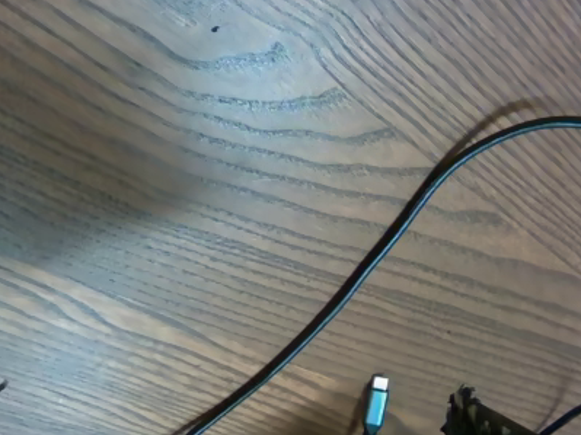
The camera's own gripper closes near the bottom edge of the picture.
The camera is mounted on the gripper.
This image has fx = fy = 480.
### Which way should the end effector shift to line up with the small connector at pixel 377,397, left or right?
Right

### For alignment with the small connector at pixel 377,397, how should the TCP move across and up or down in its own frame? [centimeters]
Right 9.0 centimeters; down 12.3 centimeters

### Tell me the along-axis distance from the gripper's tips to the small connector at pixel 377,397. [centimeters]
Approx. 13.7 centimeters

